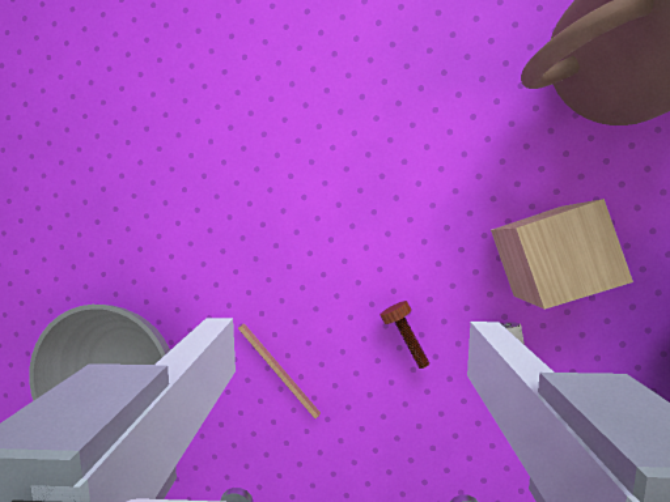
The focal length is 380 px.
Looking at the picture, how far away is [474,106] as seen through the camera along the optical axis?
23.6 centimetres

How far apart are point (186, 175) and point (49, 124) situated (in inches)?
4.31

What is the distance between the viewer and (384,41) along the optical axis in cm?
24.1

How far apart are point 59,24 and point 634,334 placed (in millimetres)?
433

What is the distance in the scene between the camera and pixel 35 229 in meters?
0.273

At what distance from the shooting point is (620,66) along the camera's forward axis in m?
0.178

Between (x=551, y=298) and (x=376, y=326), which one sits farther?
(x=376, y=326)

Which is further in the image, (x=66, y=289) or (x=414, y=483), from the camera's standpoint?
(x=66, y=289)

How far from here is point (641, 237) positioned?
22.7 cm

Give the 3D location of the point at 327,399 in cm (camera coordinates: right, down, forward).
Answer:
(-0.5, 10.0, 25.2)

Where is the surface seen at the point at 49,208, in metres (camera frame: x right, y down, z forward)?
(-0.206, -0.031, 0.271)

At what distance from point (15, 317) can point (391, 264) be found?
27.7 centimetres

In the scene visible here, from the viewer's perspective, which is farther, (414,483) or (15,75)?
(15,75)

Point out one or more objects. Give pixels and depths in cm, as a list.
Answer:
- mug [610, 63]: 18.2 cm
- bolt [411, 341]: 23.3 cm
- cube [562, 254]: 19.1 cm

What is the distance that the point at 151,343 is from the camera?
261mm

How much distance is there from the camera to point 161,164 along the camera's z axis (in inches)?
10.24

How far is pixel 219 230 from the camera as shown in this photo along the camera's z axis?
0.257 meters

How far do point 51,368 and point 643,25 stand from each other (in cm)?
37.3
